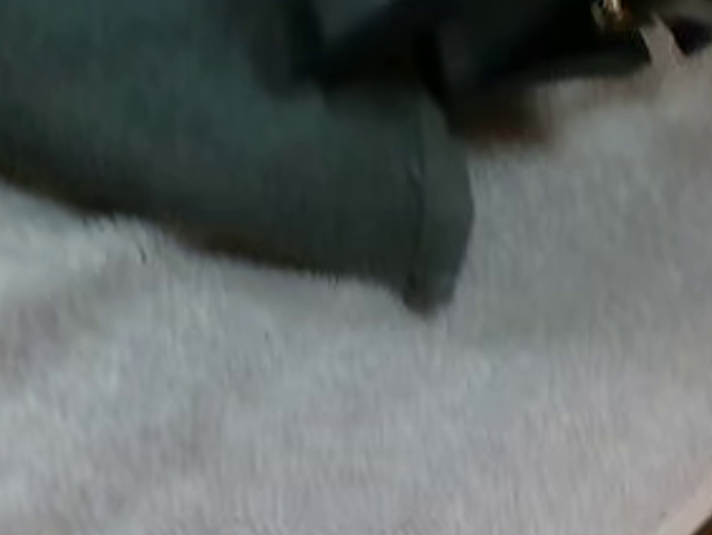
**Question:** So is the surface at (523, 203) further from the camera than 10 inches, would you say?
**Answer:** Yes.

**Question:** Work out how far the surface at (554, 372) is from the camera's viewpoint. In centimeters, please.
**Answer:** 37.6 centimeters.

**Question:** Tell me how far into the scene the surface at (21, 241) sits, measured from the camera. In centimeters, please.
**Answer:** 34.7 centimeters.

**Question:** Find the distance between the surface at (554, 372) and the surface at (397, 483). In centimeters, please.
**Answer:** 4.9 centimeters.

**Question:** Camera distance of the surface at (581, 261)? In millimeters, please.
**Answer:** 387 millimeters.

